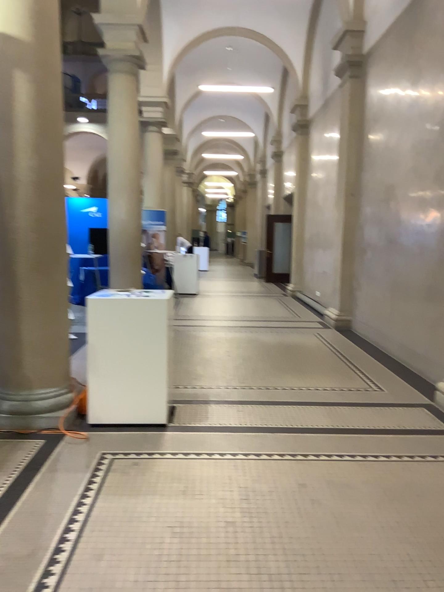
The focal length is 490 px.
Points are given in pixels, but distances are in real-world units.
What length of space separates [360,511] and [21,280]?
2729mm

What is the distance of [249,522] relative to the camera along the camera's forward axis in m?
2.51

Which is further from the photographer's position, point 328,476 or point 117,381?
point 117,381

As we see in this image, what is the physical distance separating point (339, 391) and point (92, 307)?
2.45 metres

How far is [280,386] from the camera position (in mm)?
4754

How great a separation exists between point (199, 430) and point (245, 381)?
1.23 m

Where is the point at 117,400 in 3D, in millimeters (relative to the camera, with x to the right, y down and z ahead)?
(-784, 841, 3730)

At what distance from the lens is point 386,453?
10.9ft

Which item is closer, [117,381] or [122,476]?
[122,476]

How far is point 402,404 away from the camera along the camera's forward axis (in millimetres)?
4309

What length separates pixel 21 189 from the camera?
3533mm

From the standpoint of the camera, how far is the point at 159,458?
322 centimetres

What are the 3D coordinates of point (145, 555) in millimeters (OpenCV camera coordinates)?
(-345, 1217, 2248)

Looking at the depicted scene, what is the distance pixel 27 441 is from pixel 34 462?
0.34 m

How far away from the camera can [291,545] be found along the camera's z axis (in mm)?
2330

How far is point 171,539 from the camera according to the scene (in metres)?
2.37

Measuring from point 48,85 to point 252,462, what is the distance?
3.01 meters

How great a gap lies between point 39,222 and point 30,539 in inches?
85.3

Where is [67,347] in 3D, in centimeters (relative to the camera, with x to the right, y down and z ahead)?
(-123, 46, 393)

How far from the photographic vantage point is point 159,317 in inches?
145
